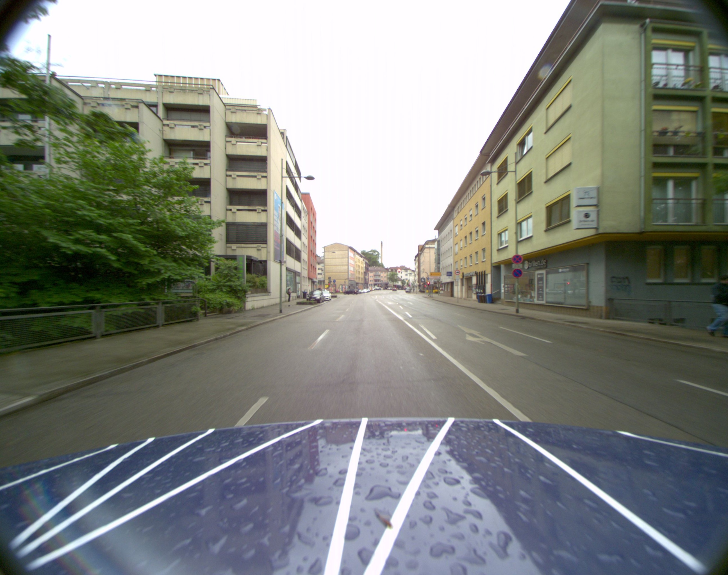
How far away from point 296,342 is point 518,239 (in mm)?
17530

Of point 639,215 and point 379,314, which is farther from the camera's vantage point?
point 379,314

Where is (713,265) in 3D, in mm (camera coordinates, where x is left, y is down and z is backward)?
(-16550, -1168, -12144)

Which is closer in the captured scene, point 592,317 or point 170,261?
point 170,261

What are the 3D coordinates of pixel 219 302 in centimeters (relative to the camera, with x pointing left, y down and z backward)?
(845, 71, -1484)

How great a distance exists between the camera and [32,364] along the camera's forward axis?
18.2 ft

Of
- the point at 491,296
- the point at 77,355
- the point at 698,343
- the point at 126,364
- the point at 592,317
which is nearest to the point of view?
the point at 126,364

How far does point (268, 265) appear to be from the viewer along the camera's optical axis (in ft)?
76.5

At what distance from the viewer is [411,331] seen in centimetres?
967

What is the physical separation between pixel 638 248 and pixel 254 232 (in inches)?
1010

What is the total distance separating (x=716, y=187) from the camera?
707 cm

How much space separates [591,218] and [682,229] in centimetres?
368

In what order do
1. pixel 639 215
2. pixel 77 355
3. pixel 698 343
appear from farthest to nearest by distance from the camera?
1. pixel 639 215
2. pixel 698 343
3. pixel 77 355

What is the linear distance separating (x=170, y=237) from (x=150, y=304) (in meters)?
2.81

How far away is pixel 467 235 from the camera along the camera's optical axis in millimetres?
34864

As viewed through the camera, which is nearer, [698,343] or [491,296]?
[698,343]

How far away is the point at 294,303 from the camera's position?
27.9 metres

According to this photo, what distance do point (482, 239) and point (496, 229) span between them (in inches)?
269

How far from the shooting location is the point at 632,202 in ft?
35.4

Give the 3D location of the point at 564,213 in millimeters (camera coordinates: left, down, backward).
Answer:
(-10479, -4063, -13463)

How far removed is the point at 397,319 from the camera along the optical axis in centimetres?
1347

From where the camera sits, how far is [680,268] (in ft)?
39.4

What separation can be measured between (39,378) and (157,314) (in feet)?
24.1
